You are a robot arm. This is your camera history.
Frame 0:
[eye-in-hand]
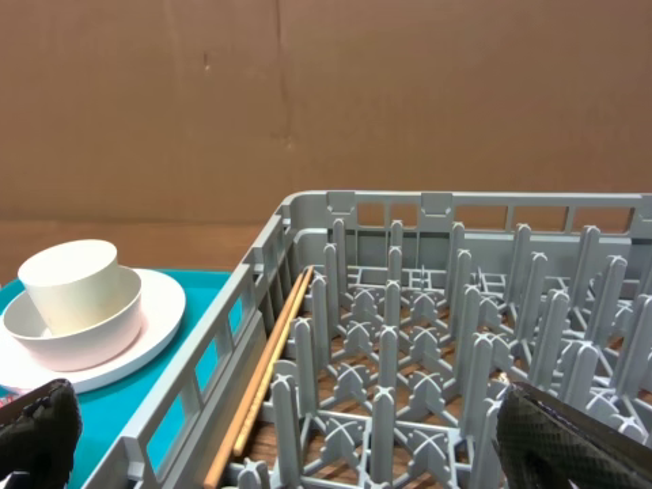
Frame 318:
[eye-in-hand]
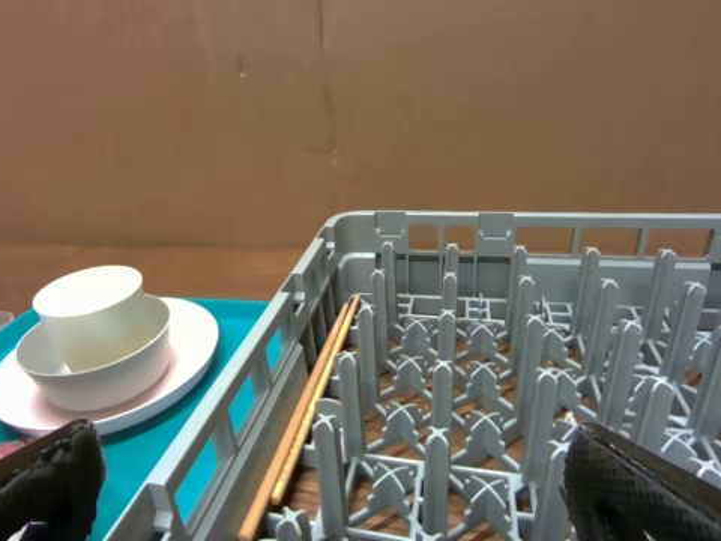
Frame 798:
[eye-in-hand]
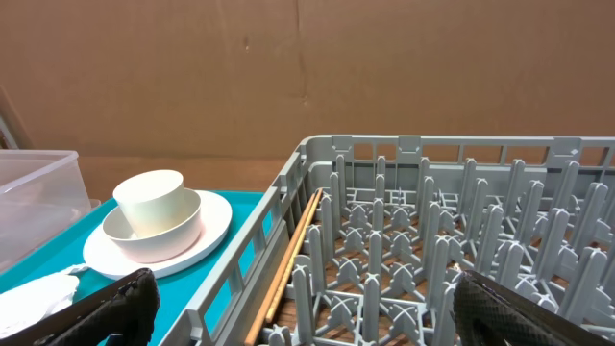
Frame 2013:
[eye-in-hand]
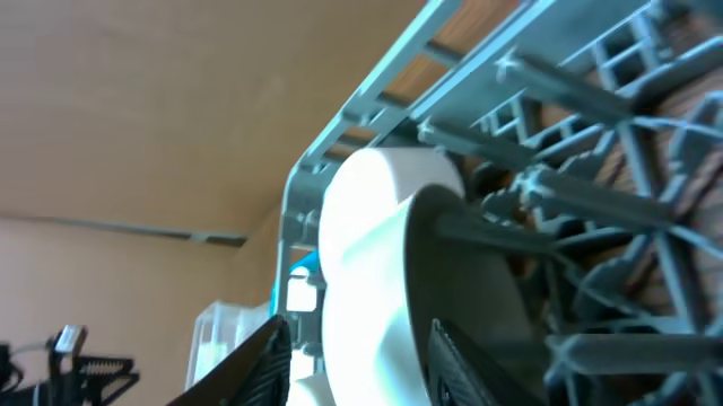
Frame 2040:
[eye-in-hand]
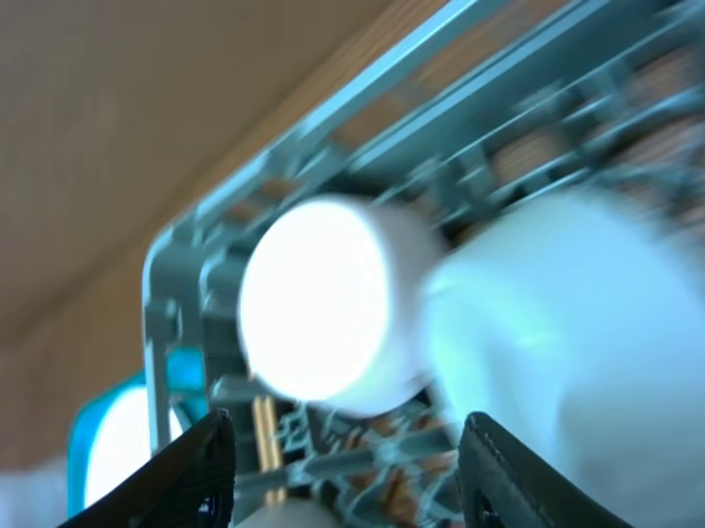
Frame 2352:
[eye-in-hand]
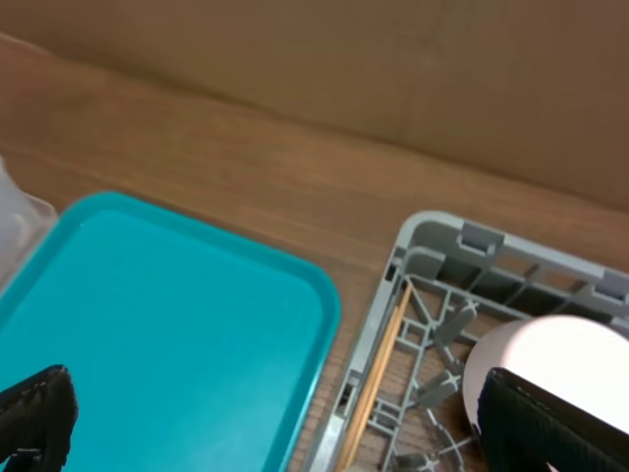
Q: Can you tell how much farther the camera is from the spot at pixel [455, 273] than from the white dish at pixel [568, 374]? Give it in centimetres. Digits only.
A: 9.5
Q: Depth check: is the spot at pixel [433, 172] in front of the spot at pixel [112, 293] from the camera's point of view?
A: Nope
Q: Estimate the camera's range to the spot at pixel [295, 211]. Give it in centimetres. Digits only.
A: 44.7
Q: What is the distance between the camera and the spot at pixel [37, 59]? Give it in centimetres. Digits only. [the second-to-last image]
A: 33.5
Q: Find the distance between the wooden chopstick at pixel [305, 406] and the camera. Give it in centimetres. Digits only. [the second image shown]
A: 33.6
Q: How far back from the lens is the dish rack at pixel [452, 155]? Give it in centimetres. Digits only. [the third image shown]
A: 44.7
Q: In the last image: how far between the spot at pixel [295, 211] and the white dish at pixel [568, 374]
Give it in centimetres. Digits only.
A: 27.0
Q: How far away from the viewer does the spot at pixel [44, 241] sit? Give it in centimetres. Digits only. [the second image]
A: 73.3
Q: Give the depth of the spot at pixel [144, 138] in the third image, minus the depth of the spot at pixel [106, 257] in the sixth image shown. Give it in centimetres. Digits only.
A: 31.1
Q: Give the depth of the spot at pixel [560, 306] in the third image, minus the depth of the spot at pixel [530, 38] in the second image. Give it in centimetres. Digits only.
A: -25.3
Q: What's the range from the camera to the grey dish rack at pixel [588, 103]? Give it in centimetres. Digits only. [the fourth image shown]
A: 15.5
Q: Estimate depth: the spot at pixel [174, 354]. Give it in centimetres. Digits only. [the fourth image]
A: 108.8
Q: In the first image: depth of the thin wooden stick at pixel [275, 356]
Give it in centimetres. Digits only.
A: 34.7
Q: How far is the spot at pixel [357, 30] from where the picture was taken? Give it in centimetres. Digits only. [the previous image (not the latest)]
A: 38.4
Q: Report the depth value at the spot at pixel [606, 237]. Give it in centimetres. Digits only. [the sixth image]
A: 44.0
